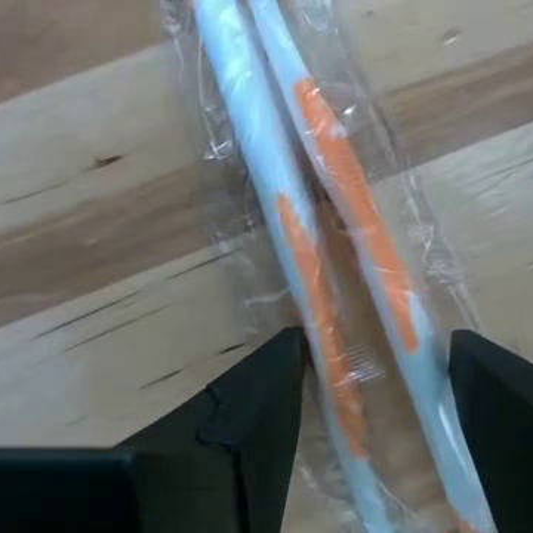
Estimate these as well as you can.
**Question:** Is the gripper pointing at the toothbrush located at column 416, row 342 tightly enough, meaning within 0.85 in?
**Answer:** yes

